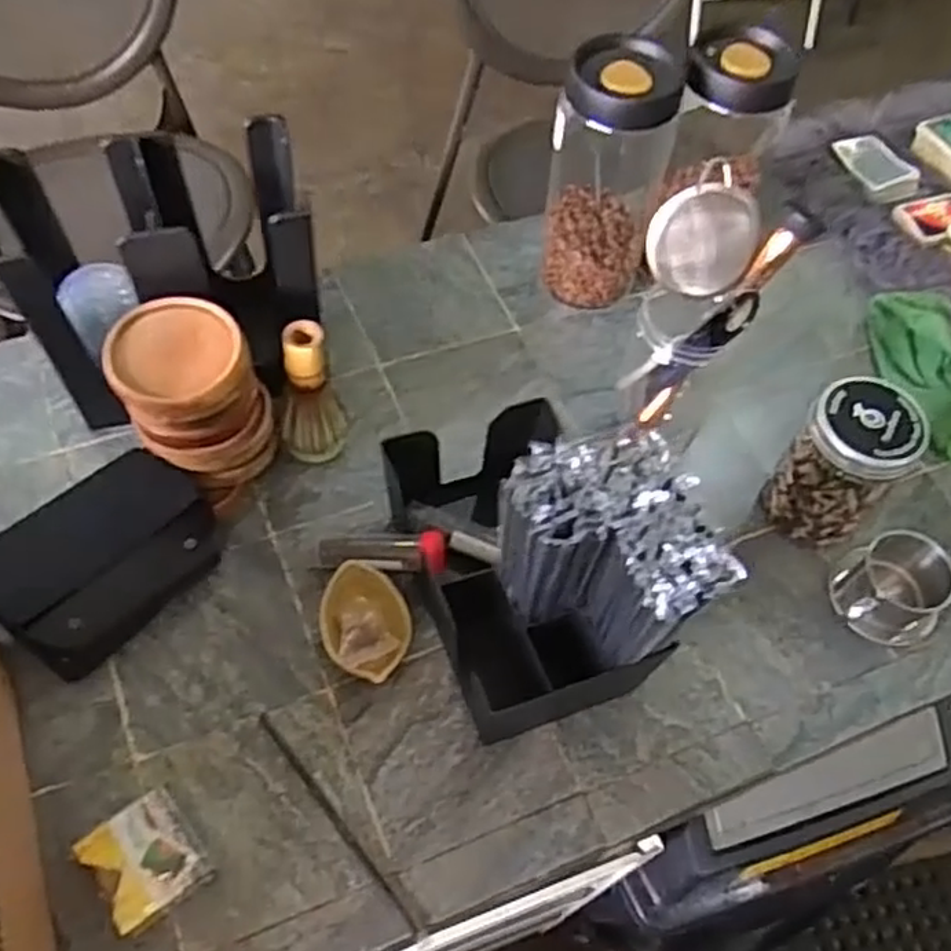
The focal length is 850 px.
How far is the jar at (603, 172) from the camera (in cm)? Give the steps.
Edge pixels: (638, 36), (570, 308)
Physical span ≈ 26.5 cm
Apparent span = √((638 - 570)² + (308 - 36)²) = 280 px
Distance from the camera = focal length · physical span / apparent span = 850 · 26.5 / 280 = 80.4 cm
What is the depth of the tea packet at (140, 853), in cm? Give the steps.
Edge pixels: (99, 890), (193, 836)
Physical span ≈ 7.4 cm
Apparent span = √((193 - 99)² + (890 - 836)²) = 108 px
Distance from the camera = focal length · physical span / apparent span = 850 · 7.4 / 108 = 58.2 cm
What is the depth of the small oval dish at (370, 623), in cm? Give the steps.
Edge pixels: (365, 562), (365, 682)
Physical span ≈ 9.4 cm
Apparent span = 682 - 562 = 120 px
Distance from the camera = focal length · physical span / apparent span = 850 · 9.4 / 120 = 66.6 cm
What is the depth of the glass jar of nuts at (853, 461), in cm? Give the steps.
Edge pixels: (895, 385), (798, 543)
Physical span ≈ 15.8 cm
Apparent span = √((895 - 798)² + (543 - 385)²) = 185 px
Distance from the camera = focal length · physical span / apparent span = 850 · 15.8 / 185 = 72.6 cm
